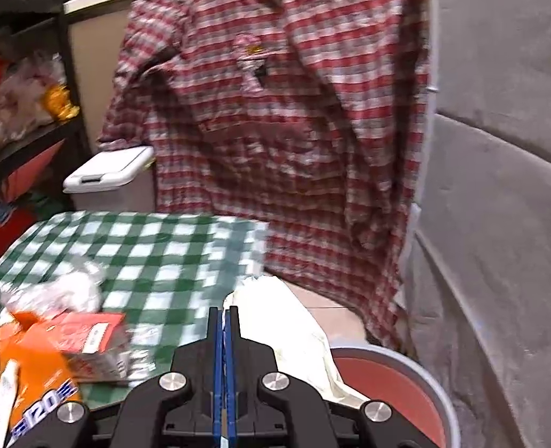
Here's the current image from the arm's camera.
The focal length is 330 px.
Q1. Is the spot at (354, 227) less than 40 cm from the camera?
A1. no

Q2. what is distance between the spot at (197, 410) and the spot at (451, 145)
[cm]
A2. It's about 43.0 cm.

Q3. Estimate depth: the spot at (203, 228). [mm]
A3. That's 543 mm.

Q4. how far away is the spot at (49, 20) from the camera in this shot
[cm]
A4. Looks like 64.7 cm.

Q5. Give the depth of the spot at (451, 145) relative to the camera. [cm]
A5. Looks like 38.1 cm.

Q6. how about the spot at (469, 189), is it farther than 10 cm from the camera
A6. yes

